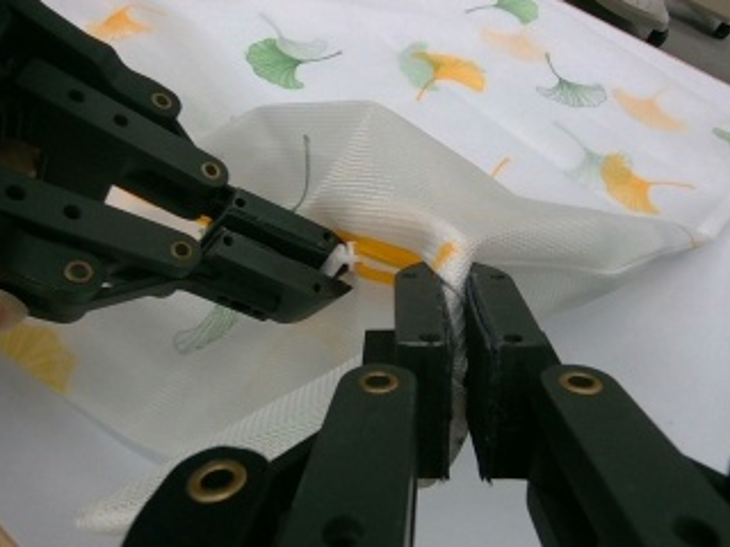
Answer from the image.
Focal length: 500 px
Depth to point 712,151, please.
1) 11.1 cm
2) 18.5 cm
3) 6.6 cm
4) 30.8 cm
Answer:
4)
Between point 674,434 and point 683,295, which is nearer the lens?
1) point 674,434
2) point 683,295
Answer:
1)
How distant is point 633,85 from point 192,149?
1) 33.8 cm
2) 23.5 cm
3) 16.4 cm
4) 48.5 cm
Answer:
1)
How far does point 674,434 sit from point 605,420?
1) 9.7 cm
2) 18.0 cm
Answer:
2)
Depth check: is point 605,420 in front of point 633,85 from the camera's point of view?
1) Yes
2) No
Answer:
1)
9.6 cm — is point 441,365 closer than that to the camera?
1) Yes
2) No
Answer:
1)
